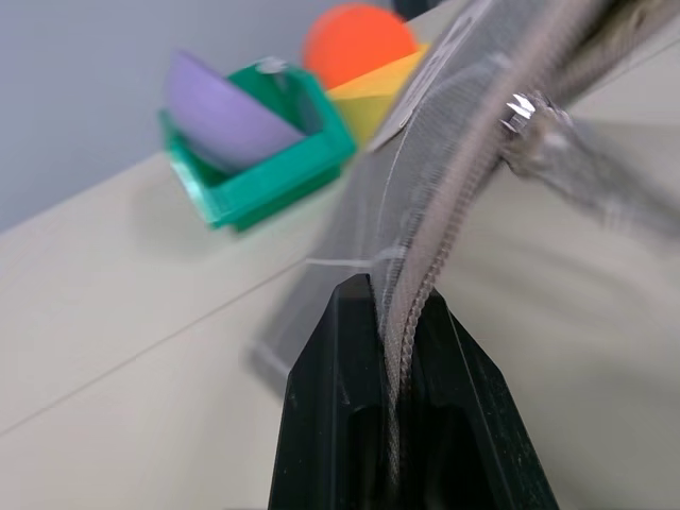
(1) Work out how far pixel (184,90) is from the camera's viewpoint. Use a full sentence.
Solution: The distance from the camera to pixel (184,90) is 290 mm.
(2) Work out how far pixel (89,404) is from the camera's viewpoint. Use a full sentence.
Solution: The distance from the camera to pixel (89,404) is 253 mm.
(3) Work out how far pixel (410,270) is from the camera's viewpoint. Use a full sentence.
Solution: The distance from the camera to pixel (410,270) is 68 mm.
(4) Work out how far pixel (332,151) is from the camera's viewpoint. Use a full sentence.
Solution: The distance from the camera to pixel (332,151) is 314 mm.
(5) Work out how far pixel (341,349) is from the camera's viewpoint. Use a full sentence.
Solution: The distance from the camera to pixel (341,349) is 64 mm.
(6) Work out how far pixel (376,288) is from the camera's viewpoint. Use a full sentence.
Solution: The distance from the camera to pixel (376,288) is 72 mm.
